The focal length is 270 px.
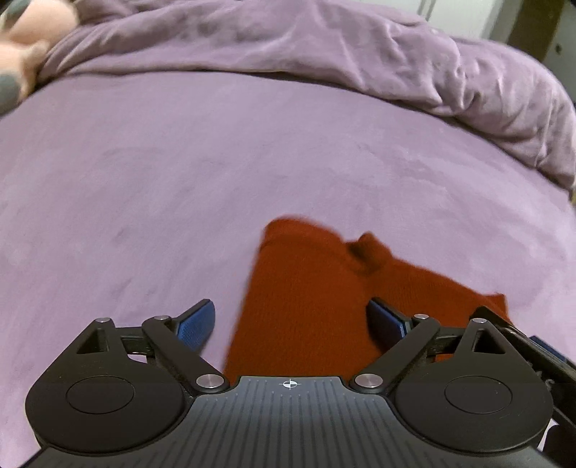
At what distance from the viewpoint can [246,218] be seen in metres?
0.20

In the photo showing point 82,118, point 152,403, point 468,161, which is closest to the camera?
point 152,403

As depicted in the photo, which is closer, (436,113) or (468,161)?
(468,161)

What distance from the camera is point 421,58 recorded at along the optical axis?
1.165 ft

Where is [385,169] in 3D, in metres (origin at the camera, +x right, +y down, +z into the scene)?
(0.102, -0.072, 0.268)

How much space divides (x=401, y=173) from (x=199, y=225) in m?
0.21

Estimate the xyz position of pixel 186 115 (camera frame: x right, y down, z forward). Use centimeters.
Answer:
(-12.3, -14.7, 28.4)

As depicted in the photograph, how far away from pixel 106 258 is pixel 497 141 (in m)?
0.63

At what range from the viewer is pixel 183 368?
0.212 ft

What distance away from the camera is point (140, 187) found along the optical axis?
0.686 feet

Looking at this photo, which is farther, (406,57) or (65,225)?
(406,57)

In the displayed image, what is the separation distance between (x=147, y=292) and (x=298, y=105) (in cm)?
29.3

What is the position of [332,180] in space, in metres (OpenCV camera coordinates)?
(0.040, -0.053, 0.244)

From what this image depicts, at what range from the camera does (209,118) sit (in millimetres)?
283

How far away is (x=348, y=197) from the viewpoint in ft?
0.77

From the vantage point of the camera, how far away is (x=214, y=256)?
0.595 feet

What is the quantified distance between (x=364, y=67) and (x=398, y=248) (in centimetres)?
34.5

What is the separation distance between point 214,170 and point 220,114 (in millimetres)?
107

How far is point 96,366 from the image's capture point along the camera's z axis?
55 mm

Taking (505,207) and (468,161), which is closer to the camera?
(505,207)

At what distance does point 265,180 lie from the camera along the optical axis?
9.14 inches

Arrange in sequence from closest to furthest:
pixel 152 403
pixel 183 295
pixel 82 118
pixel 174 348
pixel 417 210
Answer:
pixel 152 403 < pixel 174 348 < pixel 183 295 < pixel 417 210 < pixel 82 118

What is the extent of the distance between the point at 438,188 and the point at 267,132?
0.660 feet
